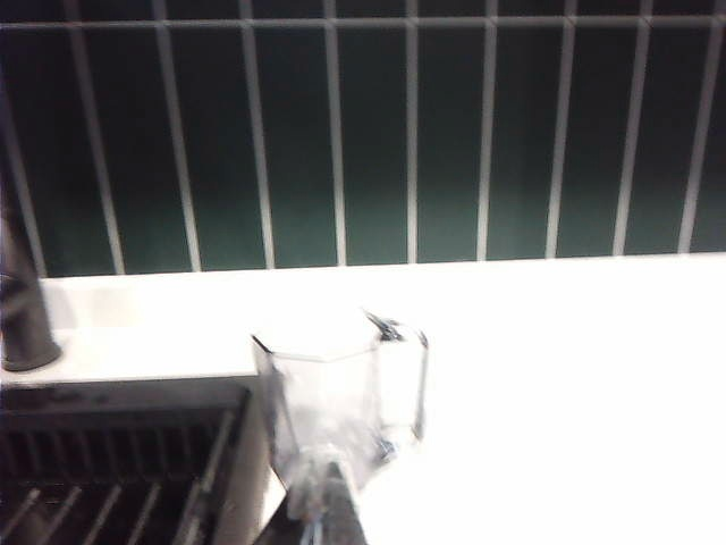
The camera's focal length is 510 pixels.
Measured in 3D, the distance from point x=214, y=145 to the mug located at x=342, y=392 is 32 cm.
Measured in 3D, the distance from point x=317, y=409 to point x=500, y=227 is 34 cm.
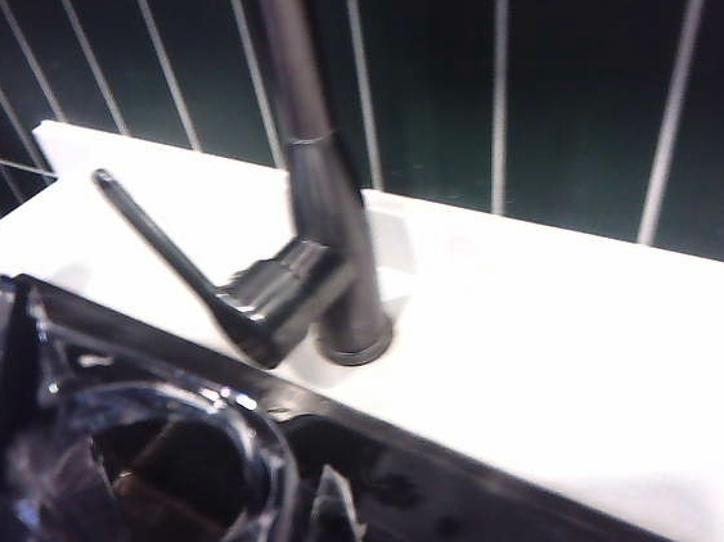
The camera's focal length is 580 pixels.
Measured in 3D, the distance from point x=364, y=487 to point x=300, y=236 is 12 cm.
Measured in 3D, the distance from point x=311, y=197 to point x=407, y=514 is 15 cm.
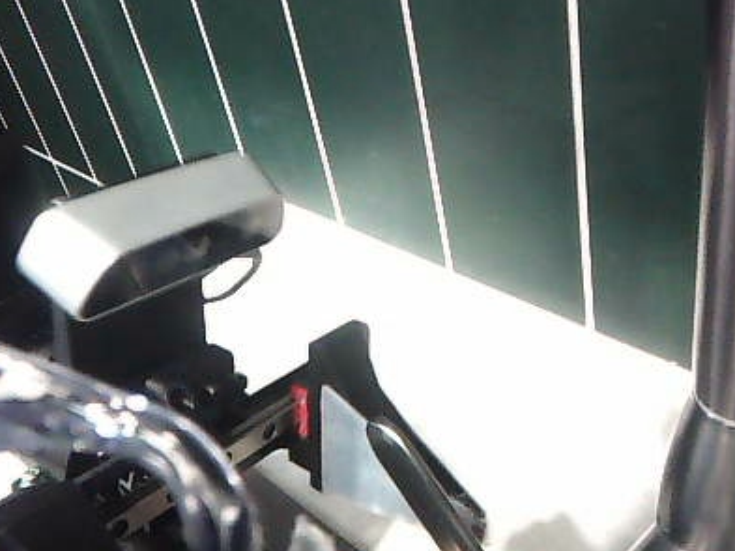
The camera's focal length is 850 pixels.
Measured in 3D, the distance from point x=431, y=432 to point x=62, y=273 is 24 cm.
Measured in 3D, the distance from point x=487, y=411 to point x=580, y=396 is 5 cm.
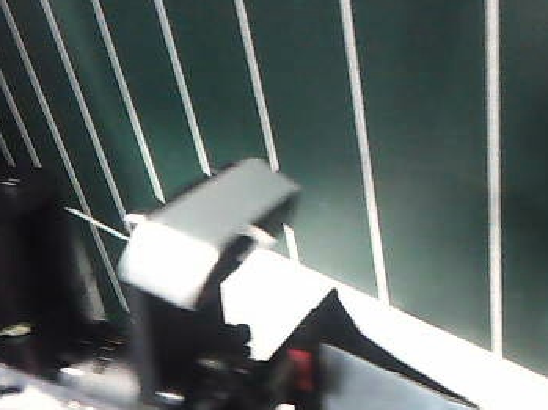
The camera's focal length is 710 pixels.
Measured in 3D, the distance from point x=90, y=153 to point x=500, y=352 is 41 cm.
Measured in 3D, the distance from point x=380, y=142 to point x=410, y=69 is 5 cm.
